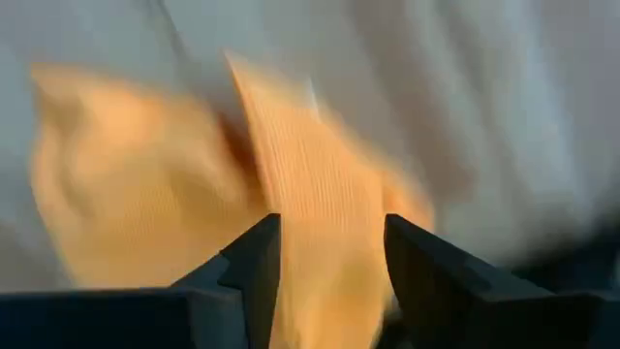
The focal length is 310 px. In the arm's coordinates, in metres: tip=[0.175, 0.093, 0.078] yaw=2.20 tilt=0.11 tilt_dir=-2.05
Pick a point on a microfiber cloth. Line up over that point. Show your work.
Microfiber cloth: at (310, 195)
Spot straight below the gripper: (336, 189)
Error right in the image ≈ -0.012 m
Error up in the image ≈ -0.001 m
Image right, in the arm's axes = (cos(yaw), sin(yaw)) = (cos(2.20), sin(2.20)) = (-0.589, 0.808)
Image up, in the arm's axes = (-sin(yaw), cos(yaw)) = (-0.808, -0.589)
Move = error right * image right + error up * image up = -0.012 * (-0.589, 0.808) + (-0.001) * (-0.808, -0.589) = (0.008, -0.009) m
New position = tip + move = (0.175, 0.093) + (0.008, -0.009) = (0.183, 0.084) m
Distance to move = sqrt(0.008^2 + (-0.009)^2) = 0.012 m
Lined up to begin with (within 0.02 m)? 0.012 < 0.02, so yes
